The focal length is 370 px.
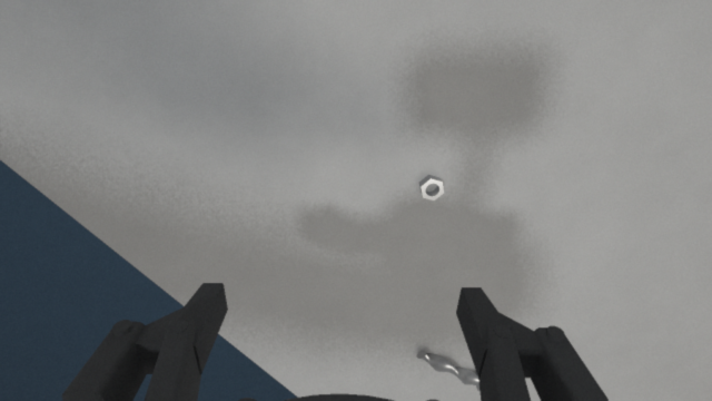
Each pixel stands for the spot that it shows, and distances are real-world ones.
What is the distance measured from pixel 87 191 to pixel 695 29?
34.7 cm

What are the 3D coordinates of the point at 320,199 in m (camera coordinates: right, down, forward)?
(-0.022, 0.000, 0.229)

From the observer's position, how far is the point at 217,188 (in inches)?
8.81

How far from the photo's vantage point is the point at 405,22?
7.34 inches

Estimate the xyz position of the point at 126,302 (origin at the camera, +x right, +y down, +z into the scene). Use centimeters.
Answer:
(-88.9, 39.4, 143.9)

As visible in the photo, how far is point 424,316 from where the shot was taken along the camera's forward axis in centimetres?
27.6

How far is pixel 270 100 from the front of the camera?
0.661 ft

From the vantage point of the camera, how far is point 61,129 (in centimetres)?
20.5

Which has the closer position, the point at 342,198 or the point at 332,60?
the point at 332,60

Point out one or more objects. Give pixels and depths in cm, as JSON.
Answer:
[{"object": "nut", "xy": [434, 193], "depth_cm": 22.6}]

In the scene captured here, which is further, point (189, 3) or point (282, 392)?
point (282, 392)

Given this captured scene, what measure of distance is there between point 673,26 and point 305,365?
31.8 centimetres

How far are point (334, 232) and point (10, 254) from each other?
1.638 m

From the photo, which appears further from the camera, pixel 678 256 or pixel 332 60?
pixel 678 256

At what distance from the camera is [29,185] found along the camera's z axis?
1.209 metres

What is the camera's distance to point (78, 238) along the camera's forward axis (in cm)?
130.5

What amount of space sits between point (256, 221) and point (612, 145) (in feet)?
0.720

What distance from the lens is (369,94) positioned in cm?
20.2
